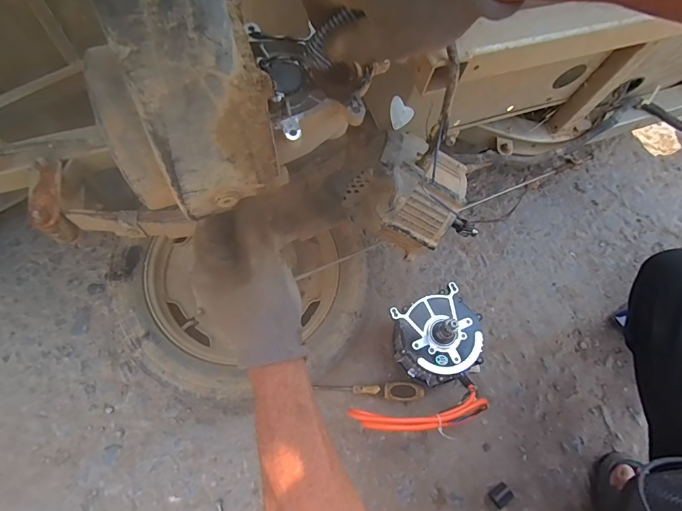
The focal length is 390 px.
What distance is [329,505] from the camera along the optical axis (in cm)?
28.6

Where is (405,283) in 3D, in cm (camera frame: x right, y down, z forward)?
(12.5, 5.5, 76.6)

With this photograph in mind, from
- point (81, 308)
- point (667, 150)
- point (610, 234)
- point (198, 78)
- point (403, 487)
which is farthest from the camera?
point (667, 150)

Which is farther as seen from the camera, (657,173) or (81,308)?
(657,173)

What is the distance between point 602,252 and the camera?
804 millimetres

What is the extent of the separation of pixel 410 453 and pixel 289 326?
46.6 cm

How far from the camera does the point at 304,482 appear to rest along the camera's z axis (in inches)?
11.20

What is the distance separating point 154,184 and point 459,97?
453mm

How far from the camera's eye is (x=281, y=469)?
284mm

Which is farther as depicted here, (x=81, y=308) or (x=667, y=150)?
(x=667, y=150)

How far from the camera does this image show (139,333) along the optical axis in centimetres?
61.7

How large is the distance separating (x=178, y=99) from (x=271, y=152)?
0.070m

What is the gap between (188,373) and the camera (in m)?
0.601

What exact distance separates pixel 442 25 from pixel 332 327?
507mm

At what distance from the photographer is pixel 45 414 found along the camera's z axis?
661mm

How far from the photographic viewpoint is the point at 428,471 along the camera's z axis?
25.13 inches

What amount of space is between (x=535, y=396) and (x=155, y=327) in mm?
652

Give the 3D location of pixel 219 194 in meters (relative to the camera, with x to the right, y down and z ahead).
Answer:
(-0.088, -0.045, 0.286)

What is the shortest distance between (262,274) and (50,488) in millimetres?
625

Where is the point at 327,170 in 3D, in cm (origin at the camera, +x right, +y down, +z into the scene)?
(-2.3, -13.8, 63.8)

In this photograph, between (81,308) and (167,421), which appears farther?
(81,308)

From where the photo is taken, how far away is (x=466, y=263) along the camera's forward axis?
0.785 meters

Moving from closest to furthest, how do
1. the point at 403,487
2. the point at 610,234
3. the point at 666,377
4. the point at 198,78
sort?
the point at 198,78 < the point at 666,377 < the point at 403,487 < the point at 610,234
